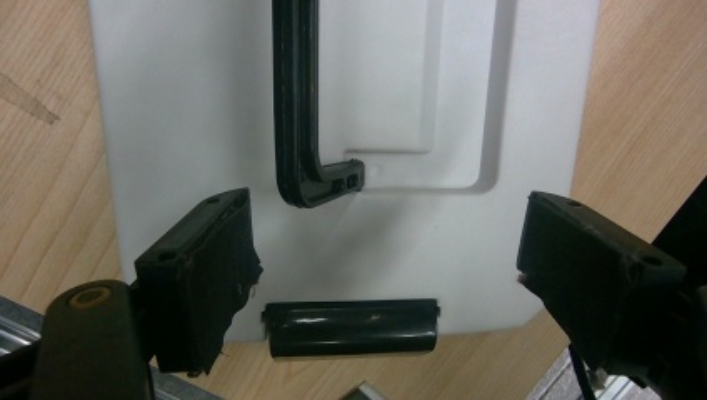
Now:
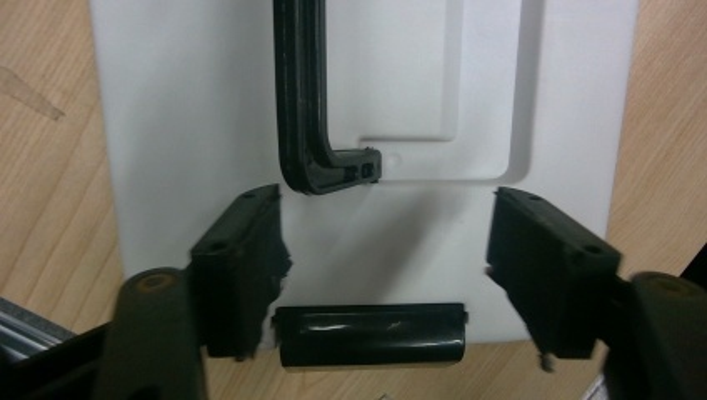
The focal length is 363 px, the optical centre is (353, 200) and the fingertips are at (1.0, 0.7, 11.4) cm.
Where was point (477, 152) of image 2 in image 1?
[451, 163]
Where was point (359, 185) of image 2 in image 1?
[345, 194]
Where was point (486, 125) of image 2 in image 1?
[459, 139]
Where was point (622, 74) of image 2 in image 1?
[581, 93]
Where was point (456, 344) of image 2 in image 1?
[429, 335]
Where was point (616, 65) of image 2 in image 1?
[574, 89]
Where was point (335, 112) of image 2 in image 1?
[325, 125]
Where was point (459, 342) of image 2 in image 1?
[432, 334]
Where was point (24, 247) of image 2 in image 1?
[18, 246]
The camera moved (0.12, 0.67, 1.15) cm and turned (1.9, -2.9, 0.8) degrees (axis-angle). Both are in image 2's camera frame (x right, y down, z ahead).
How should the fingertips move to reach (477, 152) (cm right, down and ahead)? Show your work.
Match in image 1: (451, 163)
Lens distortion: small
With the camera's turn undone = (451, 163) rotated by (-1.9, 2.9, -0.8) degrees = (470, 173)
Parallax in y = 173 − 152 = 21 px
Pixels from centre = 173 − 200 = -27 px
Depth = (focal length × move down − pixels from centre × move ahead) / parallax = (363 × 0.67 − (-27) × 1.15) / 21 = (243.21 − (-31.05)) / 21 = 274.26 / 21 = 13.1 cm
Right of the camera = (x − centre x) × depth / focal length = (477 − 353) × 13.1 / 363 = 4.5 cm
Down from the camera = (y − centre y) × depth / focal length = (152 − 200) × 13.1 / 363 = -1.7 cm
From the fingertips = (right, down, depth) − fingertips = (4.5, -1.7, 13.1) − (1.0, 0.7, 11.4) = (3.5, -2.4, 1.7) cm
Between the fingers? no
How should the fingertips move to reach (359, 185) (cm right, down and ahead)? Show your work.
Match in image 1: (345, 194)
Lens distortion: small
With the camera's turn undone = (345, 194) rotated by (-1.9, 2.9, -0.8) degrees = (363, 206)
Parallax in y = 206 − 185 = 21 px
Pixels from centre = 206 − 200 = 6 px
Depth = (focal length × move down − pixels from centre × move ahead) / parallax = (363 × 0.67 − 6 × 1.15) / 21 = (243.21 − 6.9) / 21 = 236.31 / 21 = 11.3 cm
Right of the camera = (x − centre x) × depth / focal length = (359 − 353) × 11.3 / 363 = 0.2 cm
Down from the camera = (y − centre y) × depth / focal length = (185 − 200) × 11.3 / 363 = -0.5 cm
From the fingertips = (right, down, depth) − fingertips = (0.2, -0.5, 11.3) − (1.0, 0.7, 11.4) = (-0.8, -1.2, -0.1) cm
Between the fingers? maybe
